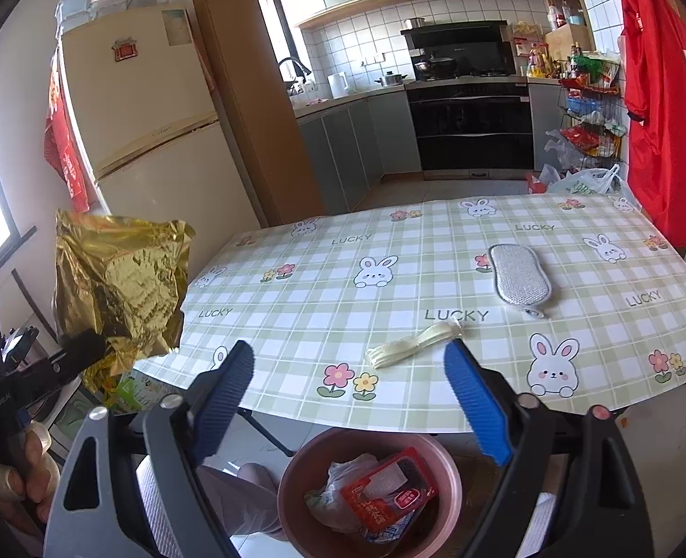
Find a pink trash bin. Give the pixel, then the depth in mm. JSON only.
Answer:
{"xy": [372, 505], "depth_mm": 362}

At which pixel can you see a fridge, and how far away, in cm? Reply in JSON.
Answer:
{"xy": [142, 126], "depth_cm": 56.1}

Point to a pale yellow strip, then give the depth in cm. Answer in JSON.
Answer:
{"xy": [413, 343], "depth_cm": 36.0}

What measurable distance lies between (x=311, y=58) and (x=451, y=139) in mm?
1607

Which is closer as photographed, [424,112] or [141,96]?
[141,96]

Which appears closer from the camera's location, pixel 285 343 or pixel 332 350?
pixel 332 350

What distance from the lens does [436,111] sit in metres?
1.74

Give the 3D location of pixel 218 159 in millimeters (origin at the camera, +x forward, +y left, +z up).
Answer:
(831, 422, 400)

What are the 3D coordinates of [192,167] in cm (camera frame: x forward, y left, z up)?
(74.6, 47.2, 34.2)

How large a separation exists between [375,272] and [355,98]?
1.68 m

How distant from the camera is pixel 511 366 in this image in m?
0.29

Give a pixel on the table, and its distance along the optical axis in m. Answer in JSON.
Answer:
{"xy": [395, 269], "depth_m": 0.515}

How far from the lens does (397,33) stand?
1807 mm

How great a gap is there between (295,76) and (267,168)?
163.3cm

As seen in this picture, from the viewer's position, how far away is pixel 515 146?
164.1 cm

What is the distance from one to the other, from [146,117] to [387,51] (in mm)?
2350

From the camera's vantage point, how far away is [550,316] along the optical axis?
32.6cm

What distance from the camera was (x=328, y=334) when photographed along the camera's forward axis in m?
0.43

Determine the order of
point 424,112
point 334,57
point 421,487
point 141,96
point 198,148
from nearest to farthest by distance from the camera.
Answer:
point 421,487
point 141,96
point 198,148
point 424,112
point 334,57

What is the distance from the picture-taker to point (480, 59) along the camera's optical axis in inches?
62.65

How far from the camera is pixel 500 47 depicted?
1450 millimetres
